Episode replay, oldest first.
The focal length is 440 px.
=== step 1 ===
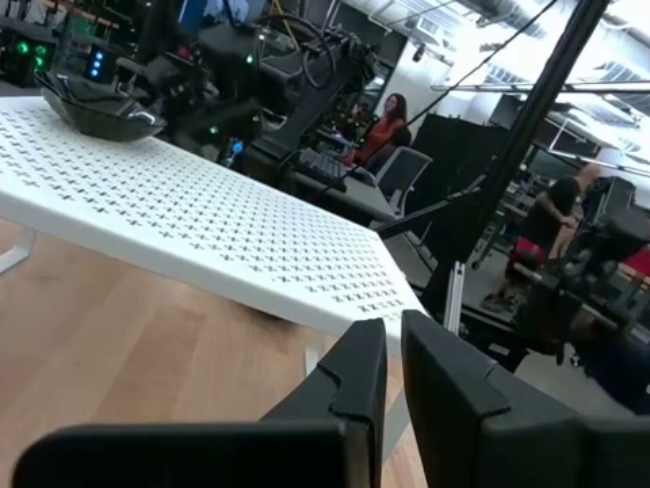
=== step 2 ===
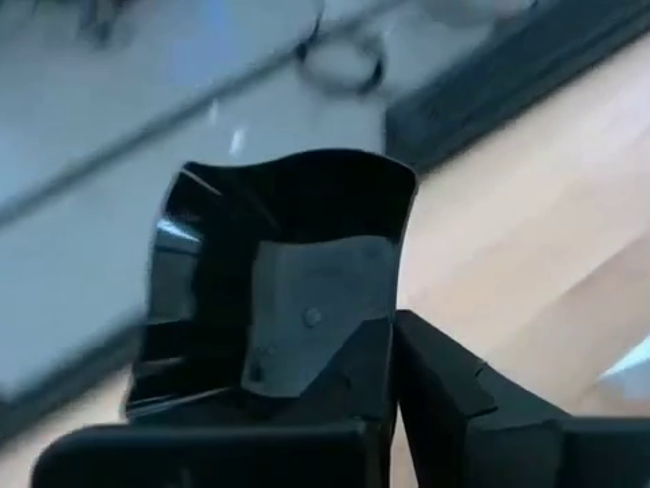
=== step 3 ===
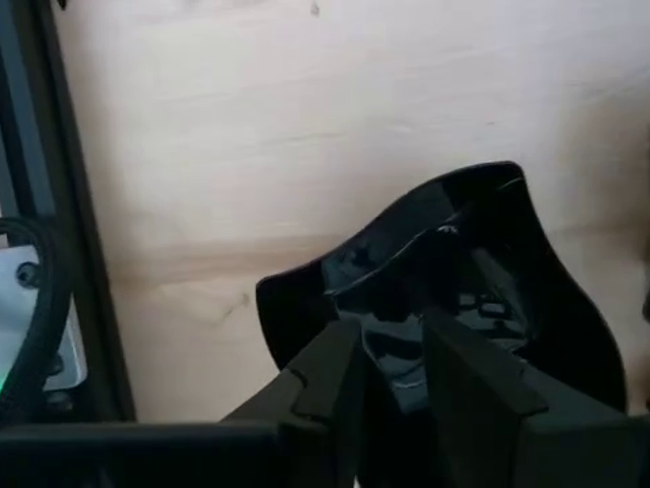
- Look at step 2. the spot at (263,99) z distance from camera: 5 ft
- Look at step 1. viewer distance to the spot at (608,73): 12 ft
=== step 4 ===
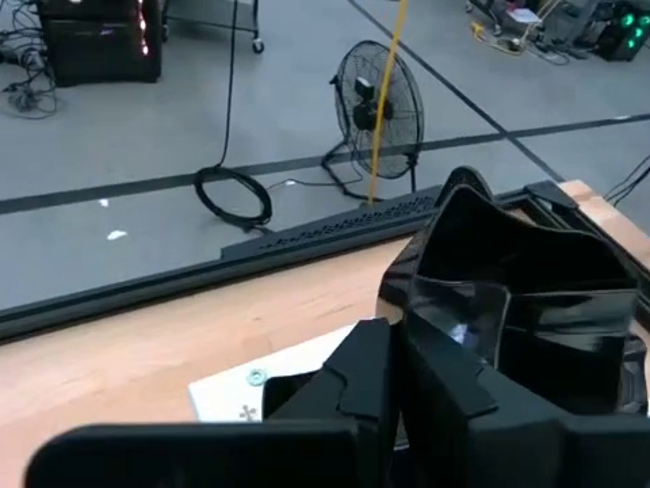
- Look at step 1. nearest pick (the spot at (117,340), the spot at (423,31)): the spot at (117,340)
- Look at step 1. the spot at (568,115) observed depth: 14 ft
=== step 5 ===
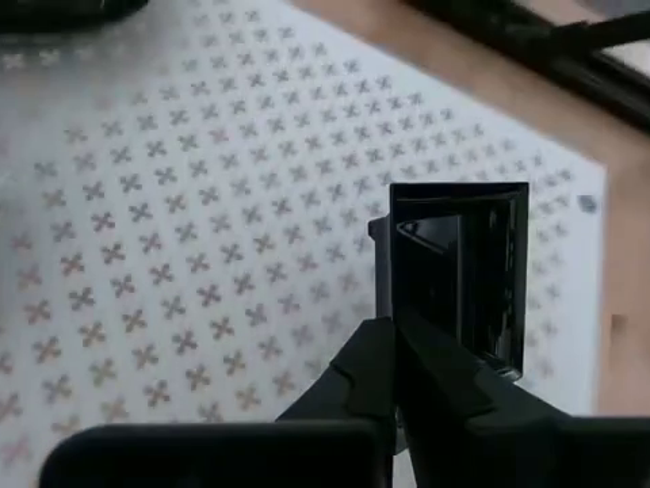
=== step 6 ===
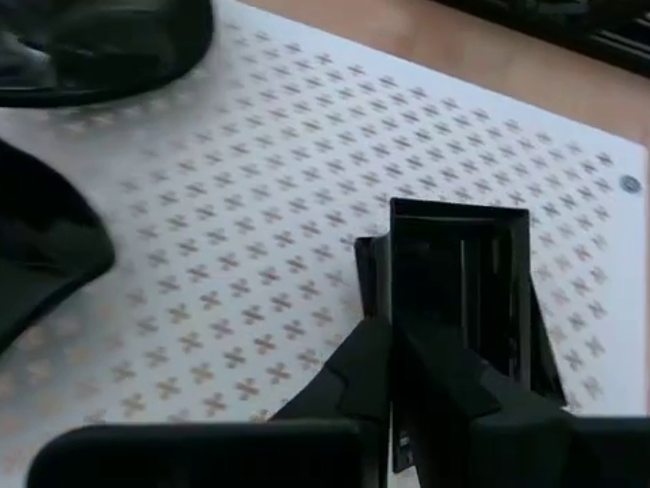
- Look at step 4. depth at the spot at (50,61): 7 ft
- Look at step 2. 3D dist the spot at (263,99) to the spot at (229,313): 5 ft
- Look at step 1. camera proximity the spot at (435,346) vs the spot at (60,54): the spot at (435,346)
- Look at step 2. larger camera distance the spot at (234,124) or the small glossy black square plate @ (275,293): the spot at (234,124)
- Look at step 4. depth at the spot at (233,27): 9 ft
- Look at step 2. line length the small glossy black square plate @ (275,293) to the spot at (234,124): 5 ft
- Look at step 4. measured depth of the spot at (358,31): 11 ft
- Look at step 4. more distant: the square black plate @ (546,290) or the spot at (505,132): the spot at (505,132)
